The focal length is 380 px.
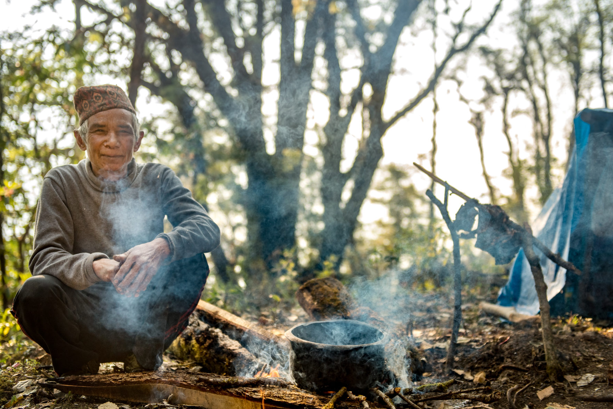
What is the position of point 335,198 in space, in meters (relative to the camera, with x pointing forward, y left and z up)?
(8.57, -0.66, 0.13)

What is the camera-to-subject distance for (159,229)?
111 inches

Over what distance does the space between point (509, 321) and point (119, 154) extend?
13.9 feet

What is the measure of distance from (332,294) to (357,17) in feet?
22.5

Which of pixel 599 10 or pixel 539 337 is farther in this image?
pixel 599 10

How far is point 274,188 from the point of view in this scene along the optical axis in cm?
754

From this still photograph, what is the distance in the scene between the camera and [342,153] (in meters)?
8.68

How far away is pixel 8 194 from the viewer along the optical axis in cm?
412

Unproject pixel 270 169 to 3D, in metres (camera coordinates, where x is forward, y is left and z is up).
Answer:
(7.54, 0.73, 0.70)

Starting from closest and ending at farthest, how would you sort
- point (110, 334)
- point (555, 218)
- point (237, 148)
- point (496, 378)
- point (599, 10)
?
1. point (110, 334)
2. point (496, 378)
3. point (555, 218)
4. point (237, 148)
5. point (599, 10)

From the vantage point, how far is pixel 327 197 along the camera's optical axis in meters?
8.60

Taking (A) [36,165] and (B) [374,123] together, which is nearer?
(A) [36,165]

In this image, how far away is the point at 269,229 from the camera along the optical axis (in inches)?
295

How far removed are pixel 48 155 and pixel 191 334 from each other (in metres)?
4.22

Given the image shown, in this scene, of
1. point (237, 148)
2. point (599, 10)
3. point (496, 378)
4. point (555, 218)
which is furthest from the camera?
point (599, 10)

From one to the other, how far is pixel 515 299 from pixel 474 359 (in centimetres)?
191

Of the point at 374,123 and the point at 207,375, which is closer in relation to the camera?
the point at 207,375

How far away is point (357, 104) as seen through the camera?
329 inches

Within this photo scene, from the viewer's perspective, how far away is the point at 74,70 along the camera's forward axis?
16.1 ft

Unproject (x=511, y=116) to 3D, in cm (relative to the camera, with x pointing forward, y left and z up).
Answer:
(1726, -926, 397)

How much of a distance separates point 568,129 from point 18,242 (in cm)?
1969

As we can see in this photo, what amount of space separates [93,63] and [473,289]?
6.58 meters

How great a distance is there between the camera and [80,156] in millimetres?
4908
